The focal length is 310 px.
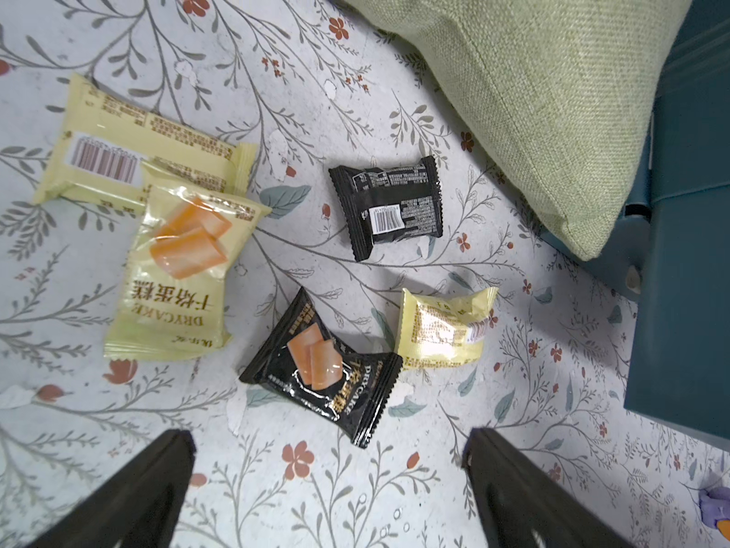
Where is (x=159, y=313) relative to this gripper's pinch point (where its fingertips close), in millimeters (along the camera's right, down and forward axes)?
(-74, -35, 21)

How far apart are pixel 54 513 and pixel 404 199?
21.4 centimetres

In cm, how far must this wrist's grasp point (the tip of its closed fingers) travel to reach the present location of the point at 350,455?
9.9

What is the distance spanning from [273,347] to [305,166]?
99mm

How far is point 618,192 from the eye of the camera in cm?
20.8

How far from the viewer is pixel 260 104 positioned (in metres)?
0.166

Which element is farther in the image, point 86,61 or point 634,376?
point 634,376

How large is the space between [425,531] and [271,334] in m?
0.162

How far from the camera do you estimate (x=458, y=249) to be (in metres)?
0.244

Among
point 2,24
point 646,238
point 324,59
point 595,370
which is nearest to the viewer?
point 2,24

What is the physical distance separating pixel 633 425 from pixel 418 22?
1.451ft

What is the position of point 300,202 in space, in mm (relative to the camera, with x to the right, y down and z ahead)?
(-38, -39, 175)

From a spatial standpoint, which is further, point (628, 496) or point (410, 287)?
point (628, 496)

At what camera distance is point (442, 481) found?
216 mm

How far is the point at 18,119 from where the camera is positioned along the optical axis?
112 millimetres

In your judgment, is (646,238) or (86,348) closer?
(86,348)

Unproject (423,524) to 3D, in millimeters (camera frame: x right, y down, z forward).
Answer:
(37, 152, 205)

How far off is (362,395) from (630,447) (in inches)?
14.56

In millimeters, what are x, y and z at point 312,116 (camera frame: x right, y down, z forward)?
(-33, -90, 183)

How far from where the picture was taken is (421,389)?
0.213 metres

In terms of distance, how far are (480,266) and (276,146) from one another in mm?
177

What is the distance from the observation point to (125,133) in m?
0.119

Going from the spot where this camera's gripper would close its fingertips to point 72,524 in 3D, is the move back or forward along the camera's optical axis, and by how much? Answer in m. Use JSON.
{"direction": "back", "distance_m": 0.039}

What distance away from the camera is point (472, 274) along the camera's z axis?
0.820ft

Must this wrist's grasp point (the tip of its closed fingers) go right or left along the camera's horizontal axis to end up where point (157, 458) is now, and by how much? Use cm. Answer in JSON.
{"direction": "left", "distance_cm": 4.5}

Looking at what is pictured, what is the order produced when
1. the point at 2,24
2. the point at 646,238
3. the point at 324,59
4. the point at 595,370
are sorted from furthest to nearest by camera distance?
the point at 595,370, the point at 646,238, the point at 324,59, the point at 2,24

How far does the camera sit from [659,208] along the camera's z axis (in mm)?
227
